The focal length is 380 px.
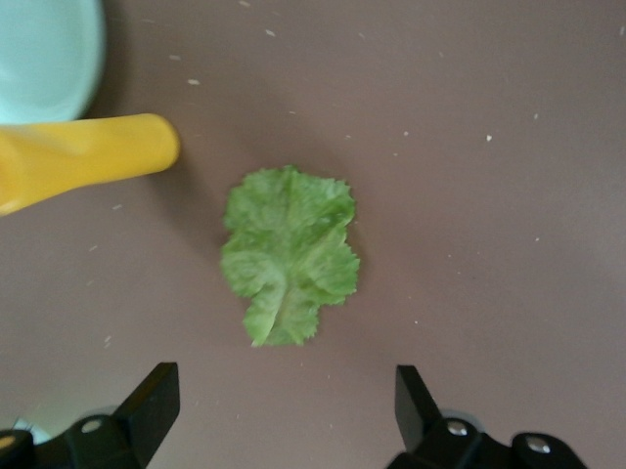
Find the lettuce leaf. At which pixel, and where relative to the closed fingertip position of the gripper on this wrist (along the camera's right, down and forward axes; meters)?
(290, 254), offset (-0.010, -0.045, 0.138)

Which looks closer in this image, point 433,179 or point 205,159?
point 433,179

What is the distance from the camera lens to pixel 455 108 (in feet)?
0.79

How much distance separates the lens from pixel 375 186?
274 mm

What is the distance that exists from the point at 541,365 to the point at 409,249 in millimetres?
133

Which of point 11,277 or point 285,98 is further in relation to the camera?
point 11,277

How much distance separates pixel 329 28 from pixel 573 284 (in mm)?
239

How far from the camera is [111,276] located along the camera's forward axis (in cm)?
37.9

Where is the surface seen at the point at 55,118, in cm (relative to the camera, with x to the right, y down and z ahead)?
(-22.3, -10.1, 32.1)

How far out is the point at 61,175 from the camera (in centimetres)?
21.4

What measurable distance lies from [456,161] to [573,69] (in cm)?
8.1

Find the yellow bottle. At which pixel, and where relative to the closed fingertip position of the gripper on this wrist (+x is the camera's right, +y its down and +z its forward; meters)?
(84, 161), offset (-0.129, -0.105, 0.064)

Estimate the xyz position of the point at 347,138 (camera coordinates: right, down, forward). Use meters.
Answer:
(0.023, -0.069, 0.268)

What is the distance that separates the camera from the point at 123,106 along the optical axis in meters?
0.31

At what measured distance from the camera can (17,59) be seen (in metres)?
0.32

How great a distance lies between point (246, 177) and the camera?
299 millimetres

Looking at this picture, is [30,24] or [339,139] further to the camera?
[30,24]

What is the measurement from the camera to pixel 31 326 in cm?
44.5

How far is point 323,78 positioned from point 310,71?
1.0 cm
